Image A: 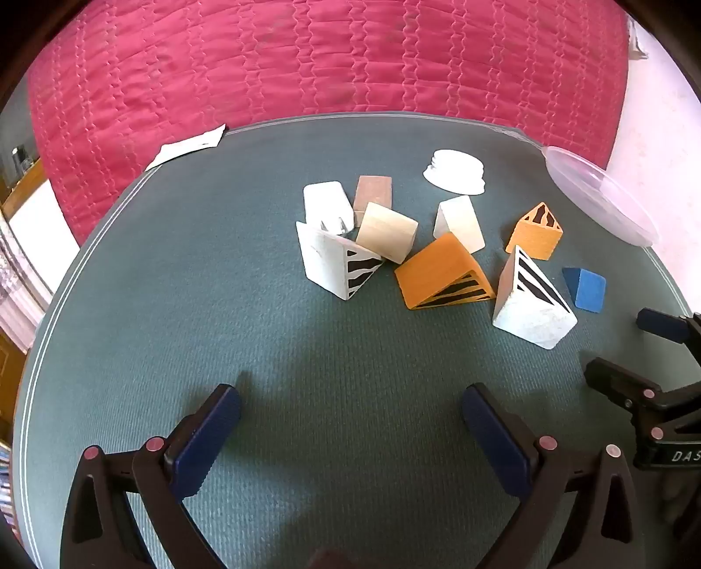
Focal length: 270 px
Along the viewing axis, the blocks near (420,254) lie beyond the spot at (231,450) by 5 cm.
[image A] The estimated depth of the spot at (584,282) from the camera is 14 cm.
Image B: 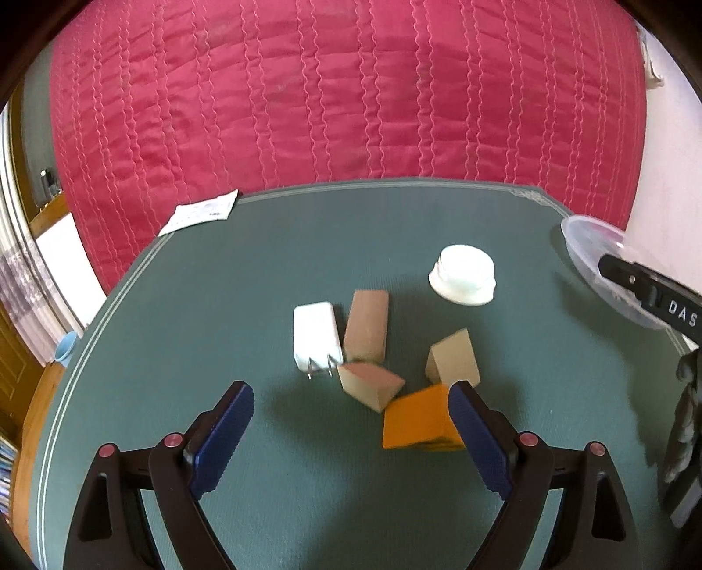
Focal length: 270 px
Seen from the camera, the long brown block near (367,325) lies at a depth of 19 cm.
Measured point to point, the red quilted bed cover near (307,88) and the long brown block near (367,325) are 44 cm apart.
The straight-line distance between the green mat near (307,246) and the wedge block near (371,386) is 20 cm.
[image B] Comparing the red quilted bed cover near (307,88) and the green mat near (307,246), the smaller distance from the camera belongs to the green mat.
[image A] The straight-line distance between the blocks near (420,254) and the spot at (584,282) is 12 cm.
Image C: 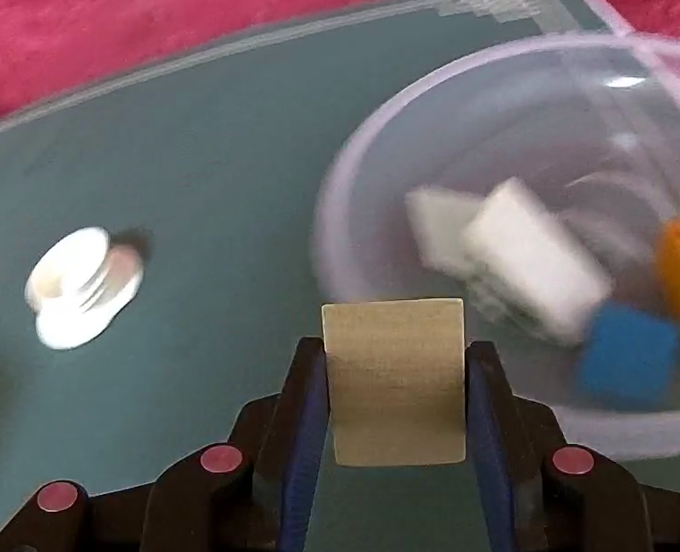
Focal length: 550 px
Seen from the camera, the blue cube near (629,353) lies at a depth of 16 cm.
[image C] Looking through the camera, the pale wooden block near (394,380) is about 12 cm away.
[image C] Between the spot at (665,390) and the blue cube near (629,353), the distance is 2 cm.
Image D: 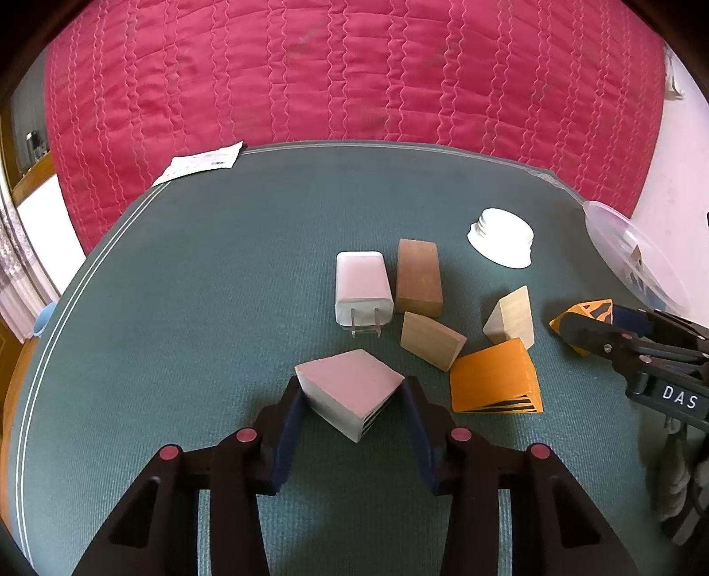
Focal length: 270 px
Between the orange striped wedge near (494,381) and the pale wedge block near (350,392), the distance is 7 cm.
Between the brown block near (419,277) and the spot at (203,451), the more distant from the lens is the brown block near (419,277).
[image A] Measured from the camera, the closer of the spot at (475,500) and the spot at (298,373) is the spot at (475,500).
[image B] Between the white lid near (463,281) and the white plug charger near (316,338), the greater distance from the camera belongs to the white lid.
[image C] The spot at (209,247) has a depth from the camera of 27 cm.
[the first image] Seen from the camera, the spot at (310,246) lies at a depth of 13 cm.
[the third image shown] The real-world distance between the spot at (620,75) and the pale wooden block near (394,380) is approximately 23 cm.
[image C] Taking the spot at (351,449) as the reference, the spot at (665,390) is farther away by 3 cm.
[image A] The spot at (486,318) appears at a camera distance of 14 cm.
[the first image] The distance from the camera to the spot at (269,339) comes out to 13 cm.
